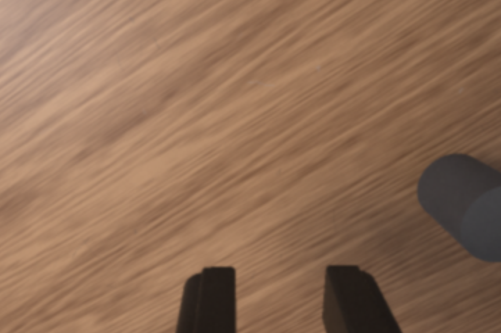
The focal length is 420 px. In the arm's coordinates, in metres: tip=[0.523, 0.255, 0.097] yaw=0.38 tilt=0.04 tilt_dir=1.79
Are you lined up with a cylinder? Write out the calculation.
Cylinder: at (482, 207)
Where the gripper would land: (264, 203)
Offset right in the image ≈ 0.062 m
Offset up in the image ≈ 0.012 m
Image right, in the arm's axes = (cos(yaw), sin(yaw)) = (cos(0.38), sin(0.38)) = (0.929, 0.371)
Image up, in the arm's axes = (-sin(yaw), cos(yaw)) = (-0.371, 0.929)
Move = offset right · image right + offset up · image up = 0.062 · (0.929, 0.371) + 0.012 · (-0.371, 0.929) = (0.053, 0.034) m
Target = tip + move = (0.523, 0.255) + (0.053, 0.034) = (0.576, 0.289) m
Distance to move = √(0.053² + 0.034²) = 0.063 m
Lined up (within 0.02 m)? 0.063 ≥ 0.02, so no
